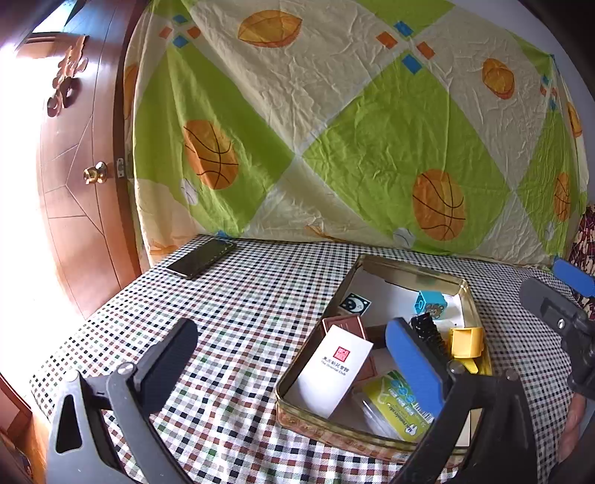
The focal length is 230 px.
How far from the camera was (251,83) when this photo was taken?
36.1cm

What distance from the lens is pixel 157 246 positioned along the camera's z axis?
1.751 ft

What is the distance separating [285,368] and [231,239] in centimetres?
37.8

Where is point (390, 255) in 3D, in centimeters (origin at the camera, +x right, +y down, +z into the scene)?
(21.8, 0.3, 46.5)

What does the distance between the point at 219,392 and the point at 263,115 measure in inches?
18.47

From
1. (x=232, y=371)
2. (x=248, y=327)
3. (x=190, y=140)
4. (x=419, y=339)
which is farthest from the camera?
(x=190, y=140)

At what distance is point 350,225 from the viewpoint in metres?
0.491

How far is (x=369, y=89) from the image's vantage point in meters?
0.334

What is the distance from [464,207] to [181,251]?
65.0 centimetres

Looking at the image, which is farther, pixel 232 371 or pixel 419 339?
pixel 232 371

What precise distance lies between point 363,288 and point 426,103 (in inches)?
15.44

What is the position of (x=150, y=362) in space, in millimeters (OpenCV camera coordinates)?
(-53, 40, 66)

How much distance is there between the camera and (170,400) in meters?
0.167

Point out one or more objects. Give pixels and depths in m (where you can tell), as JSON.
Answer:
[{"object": "gold tin box", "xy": [376, 441], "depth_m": 0.109}, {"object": "copper box", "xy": [344, 323]}, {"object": "black phone", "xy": [203, 258], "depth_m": 0.432}, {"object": "basketball-print sheet", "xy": [335, 130], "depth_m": 0.382}, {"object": "wooden door", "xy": [74, 179]}, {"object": "green-labelled case", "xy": [396, 404], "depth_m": 0.142}]

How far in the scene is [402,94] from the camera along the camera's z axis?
326 mm

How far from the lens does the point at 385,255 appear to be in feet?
1.537

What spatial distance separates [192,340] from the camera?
95 millimetres

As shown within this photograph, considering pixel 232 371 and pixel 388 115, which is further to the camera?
pixel 388 115
